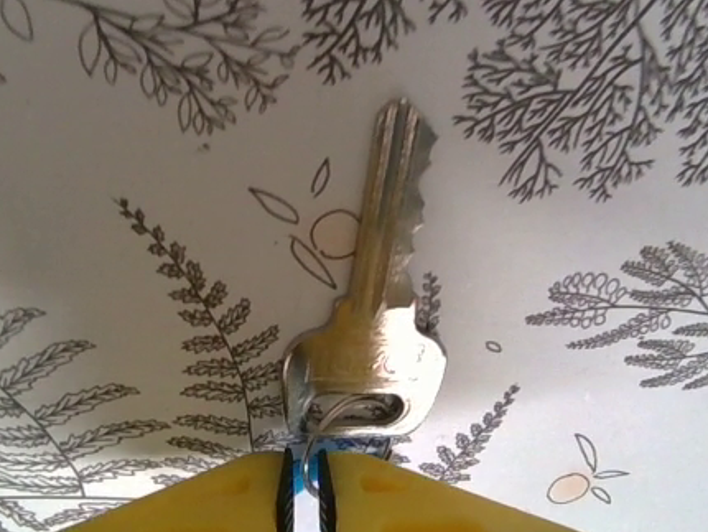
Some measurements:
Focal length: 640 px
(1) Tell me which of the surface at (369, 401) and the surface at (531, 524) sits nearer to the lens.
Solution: Between the surface at (369, 401) and the surface at (531, 524), the one closer to the camera is the surface at (531, 524).
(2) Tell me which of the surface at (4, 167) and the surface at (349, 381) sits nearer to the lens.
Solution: Between the surface at (4, 167) and the surface at (349, 381), the one closer to the camera is the surface at (4, 167).
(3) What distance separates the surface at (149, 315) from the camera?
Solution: From the viewpoint of this photo, the surface at (149, 315) is 8.4 centimetres away.
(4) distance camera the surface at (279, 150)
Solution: In this image, the depth of the surface at (279, 150) is roughly 7.8 centimetres.
